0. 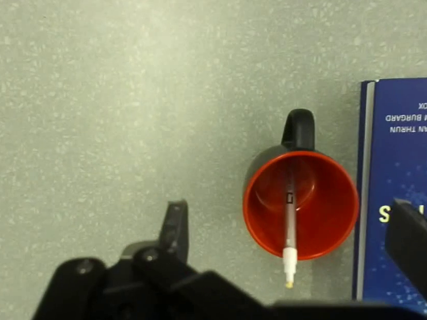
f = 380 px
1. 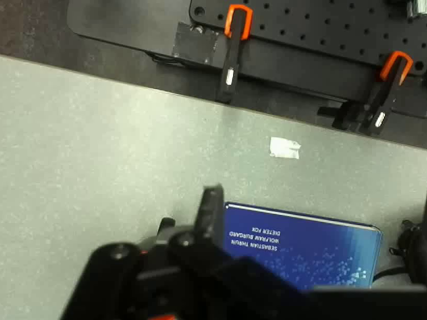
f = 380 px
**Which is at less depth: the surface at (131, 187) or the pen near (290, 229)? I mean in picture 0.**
pen near (290, 229)

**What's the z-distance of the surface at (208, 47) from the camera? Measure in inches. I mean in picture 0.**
14.0

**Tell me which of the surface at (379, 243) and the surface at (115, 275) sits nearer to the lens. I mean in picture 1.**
surface at (115, 275)

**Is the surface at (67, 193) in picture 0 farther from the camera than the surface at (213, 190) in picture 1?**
Yes

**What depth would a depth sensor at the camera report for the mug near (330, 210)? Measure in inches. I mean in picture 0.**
12.7

